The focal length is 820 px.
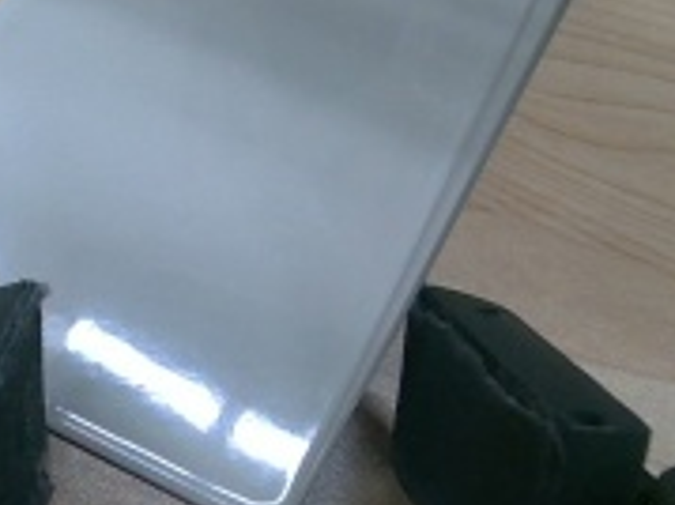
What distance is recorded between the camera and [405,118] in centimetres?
14.5

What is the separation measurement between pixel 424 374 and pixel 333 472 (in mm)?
24

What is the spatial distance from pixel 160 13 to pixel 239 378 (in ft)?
0.243

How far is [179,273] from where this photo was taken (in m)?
0.120

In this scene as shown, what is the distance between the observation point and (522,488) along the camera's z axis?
0.074 m

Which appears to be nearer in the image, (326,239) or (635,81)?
(326,239)

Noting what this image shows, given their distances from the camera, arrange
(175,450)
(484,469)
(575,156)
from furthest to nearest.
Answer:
(575,156)
(175,450)
(484,469)

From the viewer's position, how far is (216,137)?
0.135 meters

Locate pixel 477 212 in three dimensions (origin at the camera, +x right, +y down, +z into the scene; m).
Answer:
(0.021, -0.006, 0.137)

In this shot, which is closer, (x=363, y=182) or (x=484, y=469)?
(x=484, y=469)

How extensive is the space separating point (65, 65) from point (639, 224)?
97 mm

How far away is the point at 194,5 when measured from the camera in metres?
0.152

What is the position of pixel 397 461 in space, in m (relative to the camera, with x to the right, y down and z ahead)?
(0.007, 0.027, 0.108)

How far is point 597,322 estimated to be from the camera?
0.130m

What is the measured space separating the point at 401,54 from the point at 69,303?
75 mm

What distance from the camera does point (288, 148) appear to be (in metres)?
0.137

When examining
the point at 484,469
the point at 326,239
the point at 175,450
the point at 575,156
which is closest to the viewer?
the point at 484,469

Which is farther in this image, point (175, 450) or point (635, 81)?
point (635, 81)

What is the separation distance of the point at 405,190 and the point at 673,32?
0.068 meters

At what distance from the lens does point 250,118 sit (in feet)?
0.456

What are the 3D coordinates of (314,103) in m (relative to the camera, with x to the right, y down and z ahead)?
(-0.005, -0.025, 0.143)

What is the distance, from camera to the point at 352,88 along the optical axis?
14.6 cm
